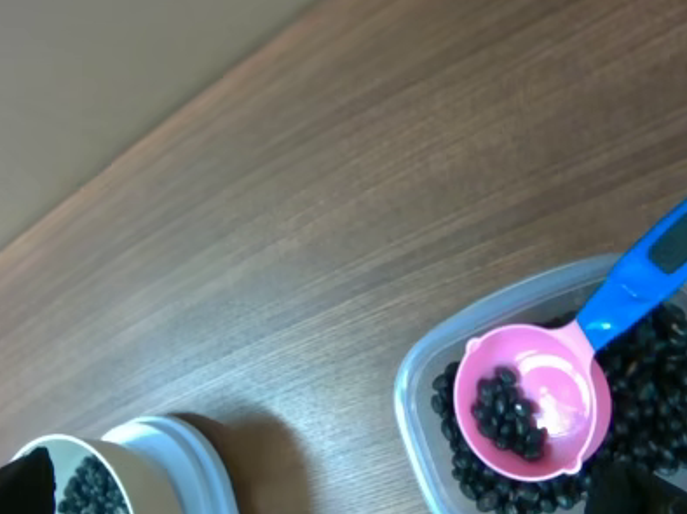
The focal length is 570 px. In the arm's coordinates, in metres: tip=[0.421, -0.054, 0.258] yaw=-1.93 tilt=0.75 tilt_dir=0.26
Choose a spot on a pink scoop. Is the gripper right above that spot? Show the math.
Pink scoop: at (562, 382)
Spot straight below the gripper: (539, 408)
Gap right in the image ≈ 0.013 m
Gap up in the image ≈ 0.013 m
Image right, in the arm's axes = (cos(yaw), sin(yaw)) = (cos(-1.93), sin(-1.93)) = (-0.352, -0.936)
Image up, in the arm's axes = (-sin(yaw), cos(yaw)) = (0.936, -0.352)
Move = gap right · image right + gap up · image up = 0.013 · (-0.352, -0.936) + 0.013 · (0.936, -0.352) = (0.008, -0.017) m
Target = tip + move = (0.421, -0.054) + (0.008, -0.017) = (0.429, -0.071) m
Distance to move = √(0.008² + (-0.017)²) = 0.019 m
Lined up (within 0.02 m)? 0.019 < 0.02, so yes
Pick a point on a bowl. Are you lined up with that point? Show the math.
Bowl: at (550, 295)
Spot straight below the gripper: (539, 408)
Gap right in the image ≈ 0.011 m
Gap up in the image ≈ 0.055 m
Image right, in the arm's axes = (cos(yaw), sin(yaw)) = (cos(-1.93), sin(-1.93)) = (-0.352, -0.936)
Image up, in the arm's axes = (-sin(yaw), cos(yaw)) = (0.936, -0.352)
Move = gap right · image right + gap up · image up = 0.011 · (-0.352, -0.936) + 0.055 · (0.936, -0.352) = (0.048, -0.030) m
Target = tip + move = (0.421, -0.054) + (0.048, -0.030) = (0.469, -0.084) m
Distance to move = √(0.048² + (-0.030)²) = 0.057 m
Lined up (within 0.02 m)? 0.057 ≥ 0.02, so no
